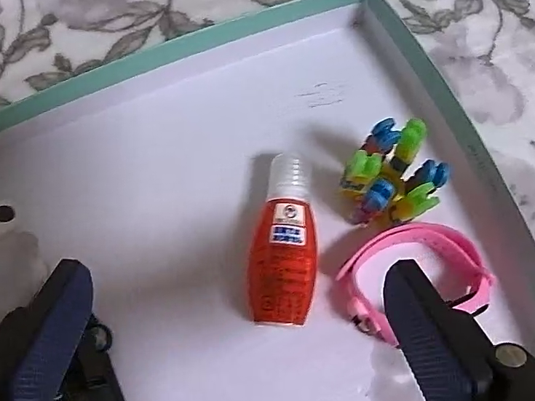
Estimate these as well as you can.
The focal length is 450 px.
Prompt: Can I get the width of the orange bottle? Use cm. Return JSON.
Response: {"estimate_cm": 2.6}

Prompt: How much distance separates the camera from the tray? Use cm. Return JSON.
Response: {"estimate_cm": 18.0}

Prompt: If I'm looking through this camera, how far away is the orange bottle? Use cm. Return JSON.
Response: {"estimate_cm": 17.1}

